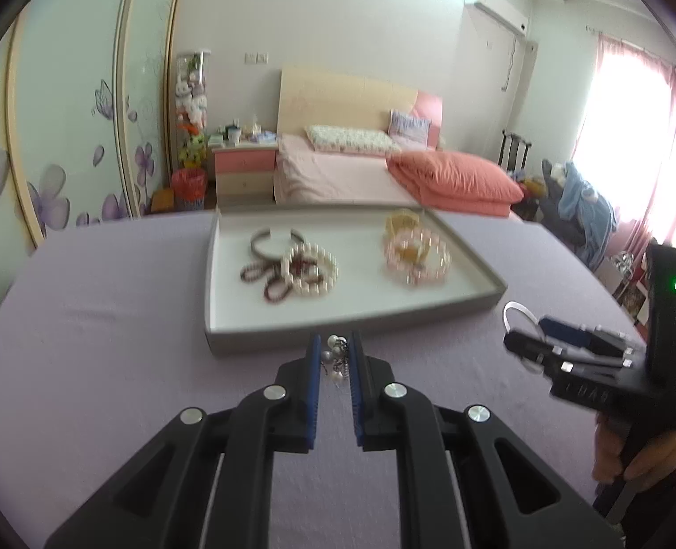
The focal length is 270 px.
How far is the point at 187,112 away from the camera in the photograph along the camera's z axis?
1.433m

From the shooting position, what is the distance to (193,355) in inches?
7.88

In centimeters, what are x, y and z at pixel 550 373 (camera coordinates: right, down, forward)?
(13.6, 6.3, 12.6)

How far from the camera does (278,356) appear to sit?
217 millimetres

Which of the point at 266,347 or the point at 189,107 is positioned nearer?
the point at 266,347

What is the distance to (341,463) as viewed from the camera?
0.156m

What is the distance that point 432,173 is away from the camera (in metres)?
1.196

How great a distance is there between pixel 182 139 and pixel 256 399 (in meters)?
2.166

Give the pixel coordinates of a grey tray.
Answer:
(353,325)

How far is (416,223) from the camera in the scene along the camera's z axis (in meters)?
0.376

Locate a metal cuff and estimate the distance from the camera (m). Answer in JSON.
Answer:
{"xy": [274, 241], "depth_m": 0.338}

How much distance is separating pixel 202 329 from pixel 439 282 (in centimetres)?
27.6

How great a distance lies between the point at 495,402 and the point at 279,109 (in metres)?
2.182

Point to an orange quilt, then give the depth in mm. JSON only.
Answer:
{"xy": [451, 179], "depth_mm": 1198}

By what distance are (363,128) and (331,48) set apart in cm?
75.6

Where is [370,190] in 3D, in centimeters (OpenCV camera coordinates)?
(16.6, -42.2, 132.4)

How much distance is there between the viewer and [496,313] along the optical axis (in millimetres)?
300

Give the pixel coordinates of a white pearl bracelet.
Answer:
[310, 270]

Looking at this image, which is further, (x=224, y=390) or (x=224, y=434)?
(x=224, y=390)

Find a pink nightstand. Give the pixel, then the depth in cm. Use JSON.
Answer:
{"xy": [245, 166], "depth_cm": 173.2}

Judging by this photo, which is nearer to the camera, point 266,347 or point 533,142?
point 266,347

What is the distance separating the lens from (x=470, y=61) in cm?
185.8

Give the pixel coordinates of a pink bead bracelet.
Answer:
(418, 257)
